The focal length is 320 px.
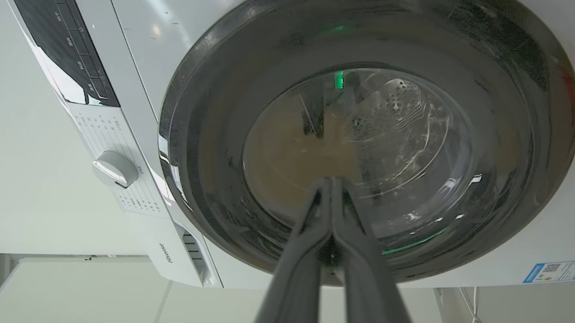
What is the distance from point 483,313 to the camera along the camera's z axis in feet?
3.18

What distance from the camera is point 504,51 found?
0.902ft

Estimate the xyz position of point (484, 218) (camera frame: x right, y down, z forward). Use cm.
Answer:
(27.8, 8.1, 41.6)

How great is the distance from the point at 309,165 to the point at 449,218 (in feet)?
0.74

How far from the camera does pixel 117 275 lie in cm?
160.6

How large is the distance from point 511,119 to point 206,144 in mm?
343

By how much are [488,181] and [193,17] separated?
400 millimetres

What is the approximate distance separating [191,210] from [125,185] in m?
0.13

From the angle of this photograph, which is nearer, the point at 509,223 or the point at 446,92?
the point at 446,92

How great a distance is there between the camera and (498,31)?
0.873ft

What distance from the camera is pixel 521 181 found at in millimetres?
366

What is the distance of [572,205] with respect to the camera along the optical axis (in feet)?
1.41

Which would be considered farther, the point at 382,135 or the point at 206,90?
the point at 382,135

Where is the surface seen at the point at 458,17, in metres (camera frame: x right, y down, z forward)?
(0.149, -0.128, 0.263)

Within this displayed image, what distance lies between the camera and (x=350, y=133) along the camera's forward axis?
44.0 cm

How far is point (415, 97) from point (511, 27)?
124 millimetres

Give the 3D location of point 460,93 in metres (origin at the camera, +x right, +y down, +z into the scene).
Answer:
(0.183, -0.073, 0.318)

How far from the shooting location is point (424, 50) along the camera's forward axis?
0.932ft

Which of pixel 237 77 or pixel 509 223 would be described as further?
pixel 509 223

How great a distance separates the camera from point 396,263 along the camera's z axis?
490mm

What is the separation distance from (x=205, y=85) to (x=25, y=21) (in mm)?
250
